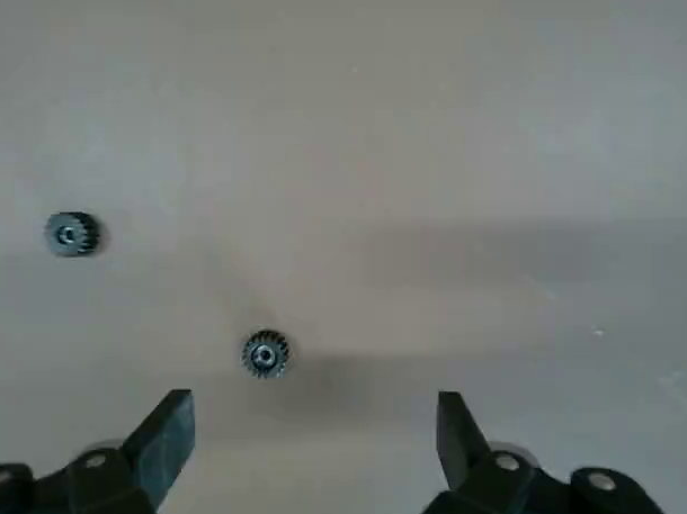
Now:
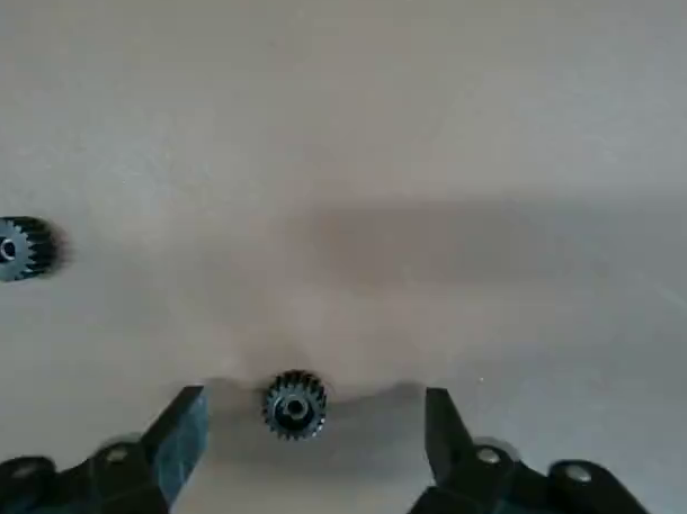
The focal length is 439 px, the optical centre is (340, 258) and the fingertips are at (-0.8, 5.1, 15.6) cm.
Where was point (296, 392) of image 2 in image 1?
[266, 343]
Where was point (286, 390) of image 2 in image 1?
[259, 342]
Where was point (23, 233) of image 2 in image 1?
[80, 224]
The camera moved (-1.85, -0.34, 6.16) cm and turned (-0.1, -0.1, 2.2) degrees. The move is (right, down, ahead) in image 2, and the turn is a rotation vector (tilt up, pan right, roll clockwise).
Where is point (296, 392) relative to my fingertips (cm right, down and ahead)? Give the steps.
Match in image 1: (266, 343)
Lens distortion: small
With the camera's turn undone = (266, 343) rotated by (0.1, 0.1, -2.2) degrees = (270, 345)
Disparity in y = 345 - 392 = -47 px
Pixels from centre = 345 - 258 = 87 px
Depth = (focal length * move down - pixels from centre * move ahead) / disparity = (439 * (-0.34) - 87 * 6.16) / (-47) = (-149.26 - 535.92) / (-47) = -685.18 / (-47) = 14.6 cm
Right of the camera = (x - centre x) * depth / focal length = (296 - 340) * 14.6 / 439 = -1.5 cm
Down from the camera = (y - centre y) * depth / focal length = (392 - 258) * 14.6 / 439 = 4.5 cm
Offset = (right, down, depth) - fingertips = (-1.5, 4.5, 14.6) - (-0.8, 5.1, 15.6) = (-0.7, -0.6, -1.0) cm
Between the fingers? yes
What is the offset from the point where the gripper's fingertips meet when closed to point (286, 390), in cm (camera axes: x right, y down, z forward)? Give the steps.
Match in image 1: (259, 342)
Lens distortion: small
With the camera's turn undone = (259, 342) rotated by (0.1, 0.1, -2.2) degrees = (263, 344)
Disparity in y = 344 - 390 = -46 px
Pixels from centre = 344 - 258 = 86 px
Depth = (focal length * move down - pixels from centre * move ahead) / disparity = (439 * (-0.34) - 86 * 6.16) / (-46) = (-149.26 - 529.76) / (-46) = -679.02 / (-46) = 14.8 cm
Right of the camera = (x - centre x) * depth / focal length = (286 - 340) * 14.8 / 439 = -1.8 cm
Down from the camera = (y - centre y) * depth / focal length = (390 - 258) * 14.8 / 439 = 4.5 cm
Offset = (right, down, depth) - fingertips = (-1.8, 4.5, 14.8) - (-0.8, 5.1, 15.6) = (-1.0, -0.6, -0.8) cm
Between the fingers? yes
